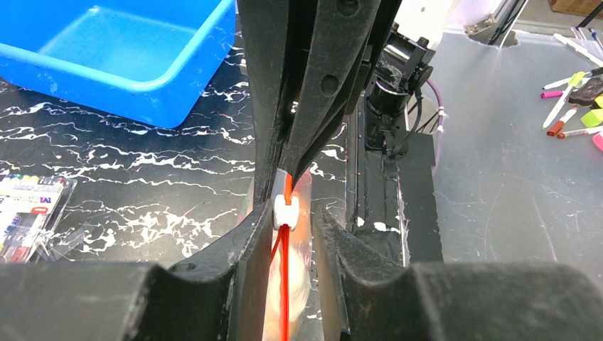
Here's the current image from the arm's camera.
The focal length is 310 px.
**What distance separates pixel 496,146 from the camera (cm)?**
approximately 52.1 centimeters

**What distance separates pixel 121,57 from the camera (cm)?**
approximately 57.7 centimeters

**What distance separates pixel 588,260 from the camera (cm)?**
approximately 42.7 centimeters

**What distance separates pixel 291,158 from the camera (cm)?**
approximately 14.7 centimeters

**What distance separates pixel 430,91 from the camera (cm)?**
approximately 57.4 centimeters

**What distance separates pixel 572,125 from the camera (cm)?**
approximately 55.3 centimeters

